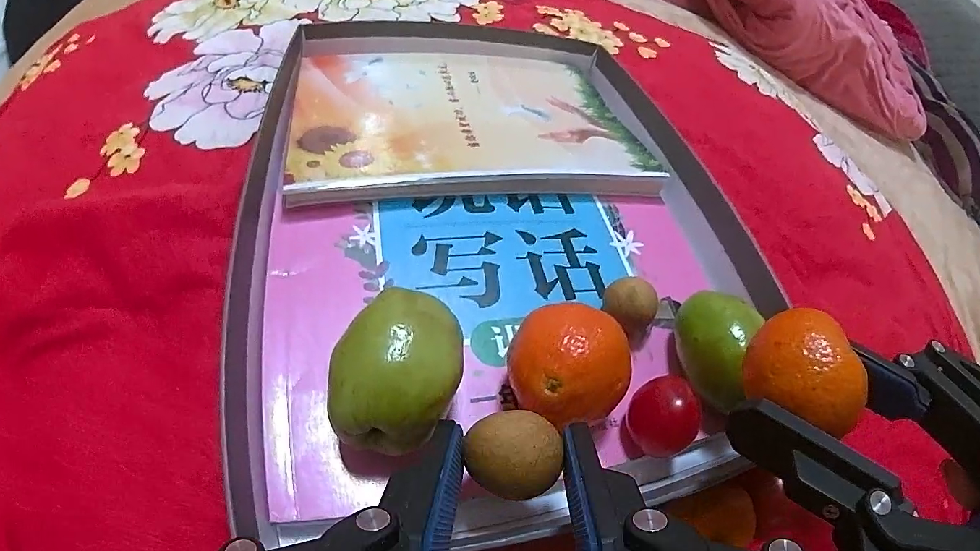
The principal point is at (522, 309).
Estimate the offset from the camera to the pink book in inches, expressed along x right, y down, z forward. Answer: [-2.8, 1.1, 5.4]
